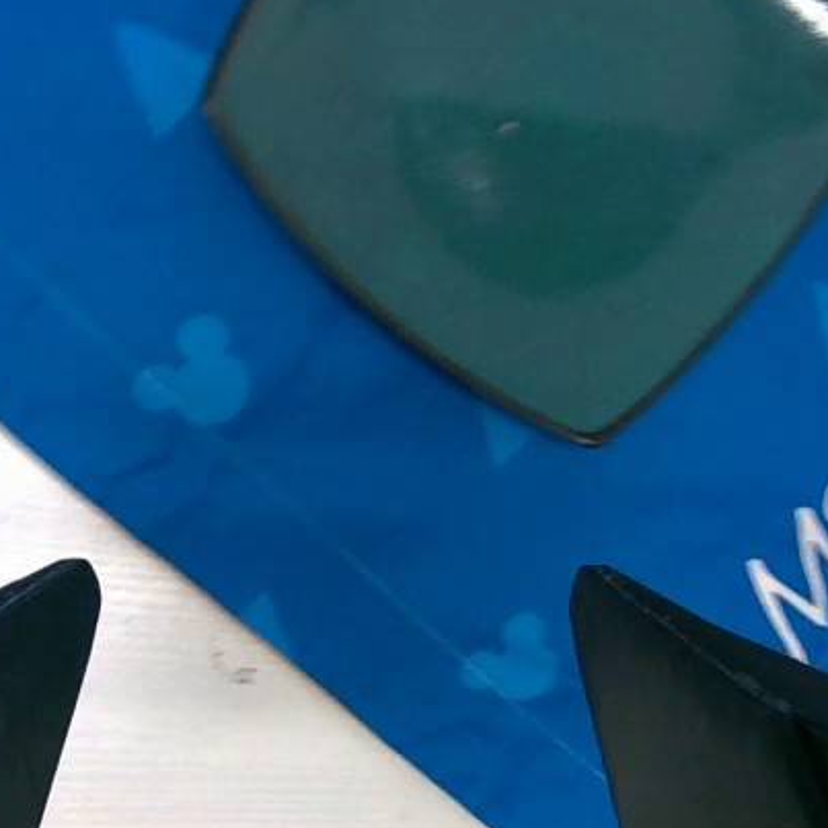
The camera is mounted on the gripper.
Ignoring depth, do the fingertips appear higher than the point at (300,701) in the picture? Yes
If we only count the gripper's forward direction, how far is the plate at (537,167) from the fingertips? Approximately 6.4 inches
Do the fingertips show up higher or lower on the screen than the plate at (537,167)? Lower
